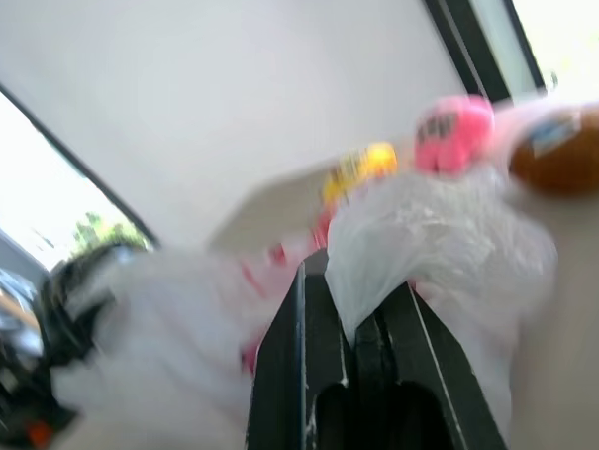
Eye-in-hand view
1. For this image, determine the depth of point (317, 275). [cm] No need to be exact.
7 cm.
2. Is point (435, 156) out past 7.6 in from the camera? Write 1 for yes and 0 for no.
1
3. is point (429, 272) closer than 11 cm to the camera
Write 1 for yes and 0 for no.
1
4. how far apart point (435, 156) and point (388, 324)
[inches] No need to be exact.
16 in.
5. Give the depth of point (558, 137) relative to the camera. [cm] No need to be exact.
28 cm.
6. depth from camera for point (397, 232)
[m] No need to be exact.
0.07 m.
